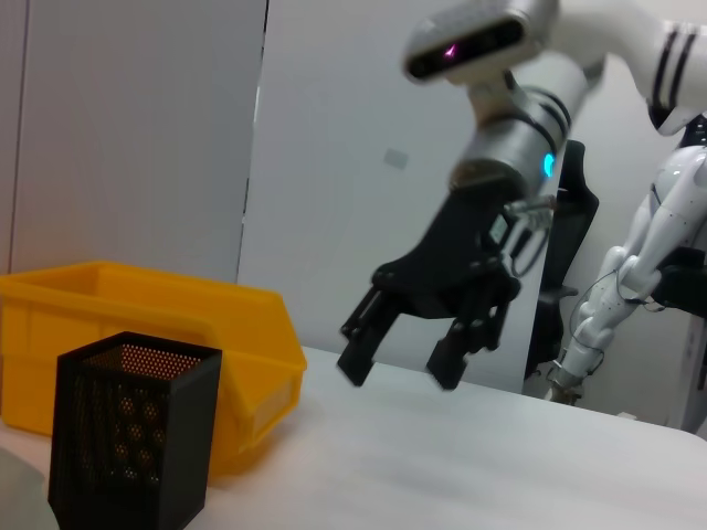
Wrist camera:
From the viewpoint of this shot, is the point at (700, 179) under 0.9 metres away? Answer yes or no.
no
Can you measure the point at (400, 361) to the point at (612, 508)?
0.4 metres
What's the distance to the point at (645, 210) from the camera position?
2.1 metres
